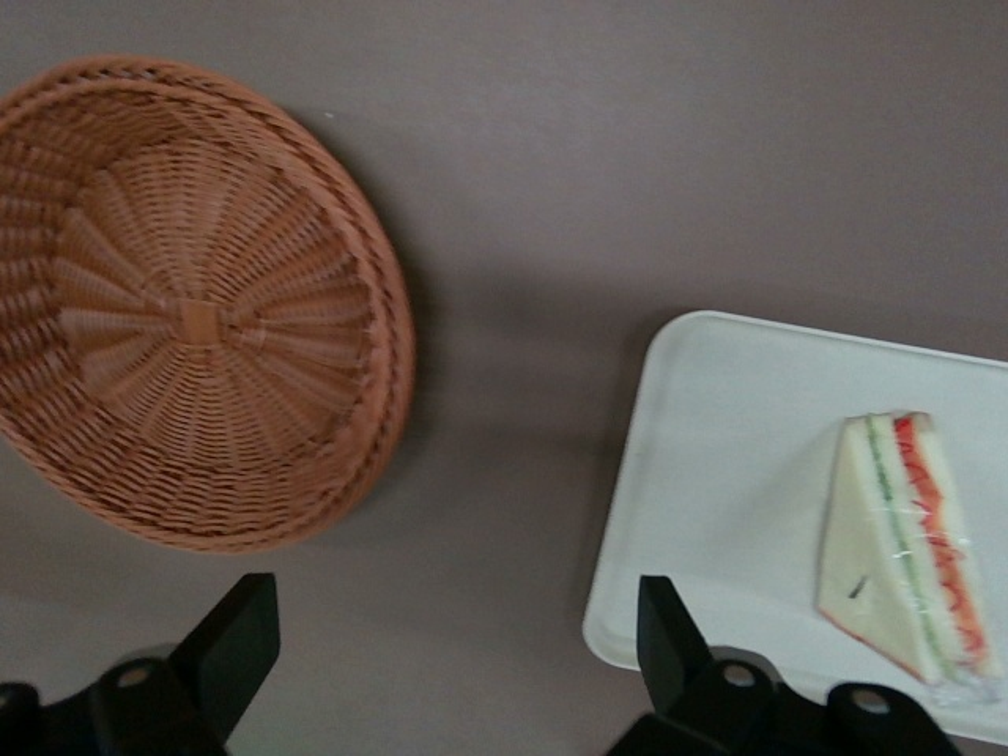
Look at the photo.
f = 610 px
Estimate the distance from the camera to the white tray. Depth: 15.8 inches.
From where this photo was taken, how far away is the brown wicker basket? Estimated at 15.5 inches.
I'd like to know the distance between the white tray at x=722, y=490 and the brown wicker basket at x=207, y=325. The distance is about 13.9 inches.
